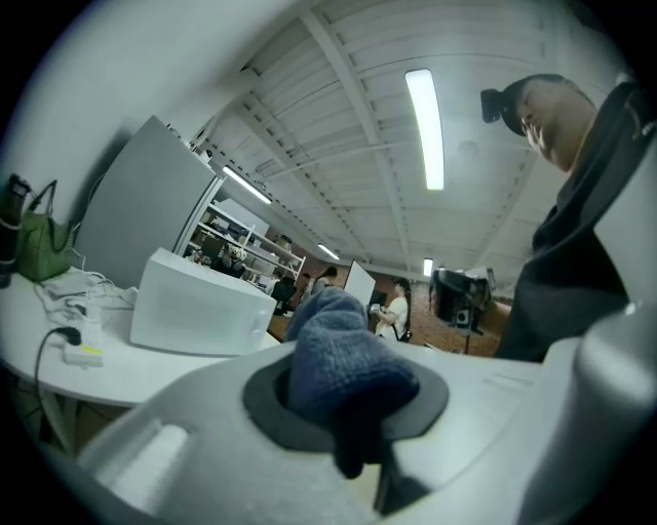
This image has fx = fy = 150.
<question>What's the camera depth reading for point [362, 118]? In metres, please.</question>
<answer>~1.16 meters</answer>
<question>Which one is less deep in the scene, point [290, 294] or point [285, 201]?</question>
<answer>point [290, 294]</answer>
<question>How far do you reckon point [254, 282] is from point [285, 201]? In metres, please.</question>
<answer>~2.14 meters</answer>
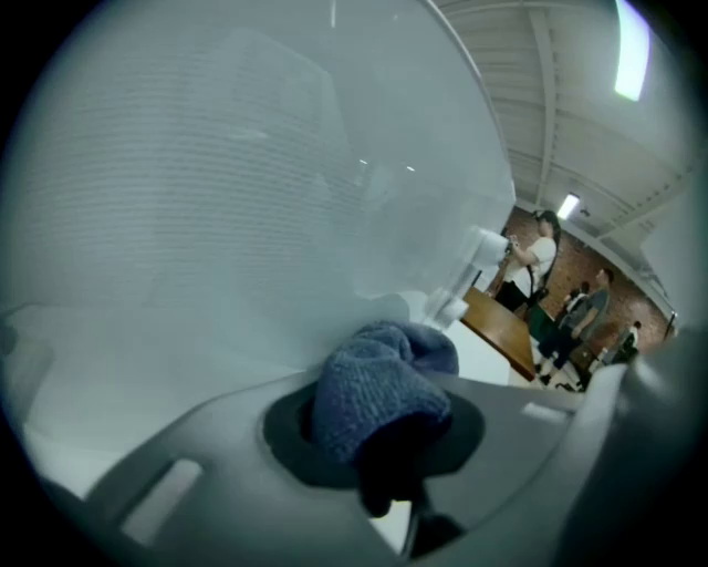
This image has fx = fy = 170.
<question>What's the camera depth reading for point [472, 312]? In metres, please.</question>
<answer>~0.55 meters</answer>
<question>Which one is less deep in the scene, point [461, 340] or point [495, 332]?</question>
<answer>point [461, 340]</answer>
<question>How far do you reckon point [472, 312] is from point [495, 332]? In metres, please.</question>
<answer>~0.11 meters</answer>
